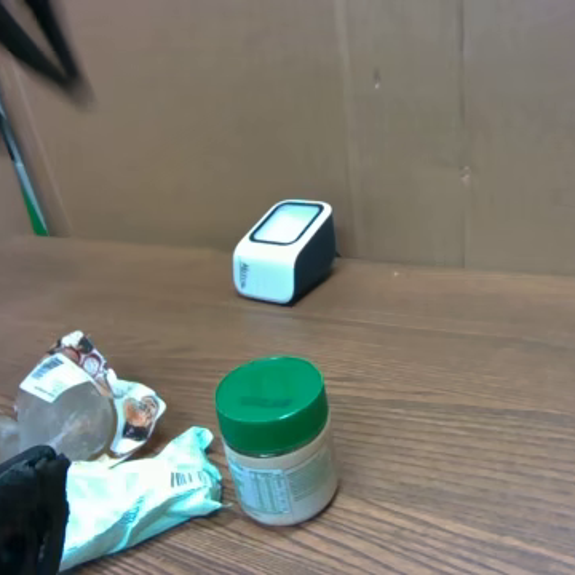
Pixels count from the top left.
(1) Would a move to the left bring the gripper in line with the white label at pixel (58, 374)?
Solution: yes
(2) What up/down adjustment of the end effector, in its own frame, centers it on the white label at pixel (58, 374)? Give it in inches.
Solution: 6.4 down
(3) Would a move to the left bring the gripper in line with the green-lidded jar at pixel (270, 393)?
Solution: yes
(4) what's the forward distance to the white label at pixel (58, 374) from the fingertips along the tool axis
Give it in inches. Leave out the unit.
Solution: 10.6
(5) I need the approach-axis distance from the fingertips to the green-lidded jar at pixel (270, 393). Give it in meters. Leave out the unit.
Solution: 0.178
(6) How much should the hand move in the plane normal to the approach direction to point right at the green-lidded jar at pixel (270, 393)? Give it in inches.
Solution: 1.6 to the left, then 4.4 down
